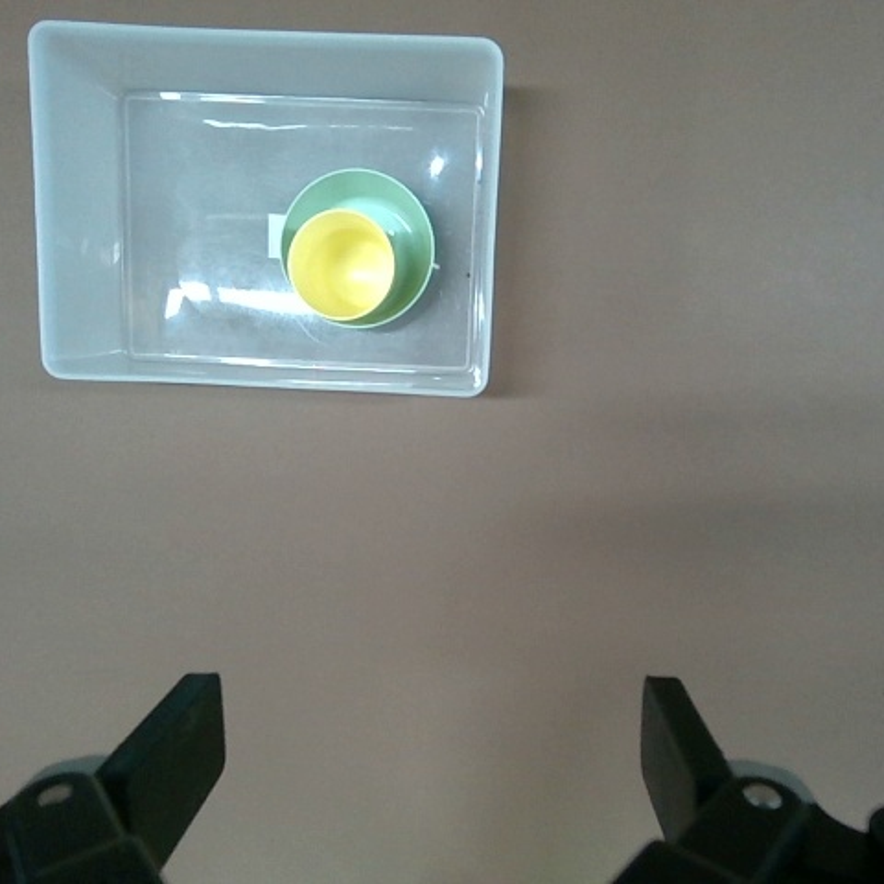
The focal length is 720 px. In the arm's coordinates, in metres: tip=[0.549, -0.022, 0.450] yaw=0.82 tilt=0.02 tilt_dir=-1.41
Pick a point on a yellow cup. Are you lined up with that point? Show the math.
Yellow cup: pixel (343, 262)
Going straight down, the gripper lands at: (472, 467)
Offset right in the image ≈ -0.091 m
Offset up in the image ≈ 0.165 m
Image right, in the arm's axes = (cos(yaw), sin(yaw)) = (cos(0.82), sin(0.82)) = (0.682, 0.731)
Image up, in the arm's axes = (-sin(yaw), cos(yaw)) = (-0.731, 0.682)
Move = offset right × image right + offset up × image up = -0.091 × (0.682, 0.731) + 0.165 × (-0.731, 0.682) = (-0.183, 0.046) m
Target = tip + move = (0.549, -0.022) + (-0.183, 0.046) = (0.366, 0.024) m
Distance to move = √((-0.183)² + 0.046²) = 0.189 m
Lined up (within 0.02 m)? 0.189 ≥ 0.02, so no
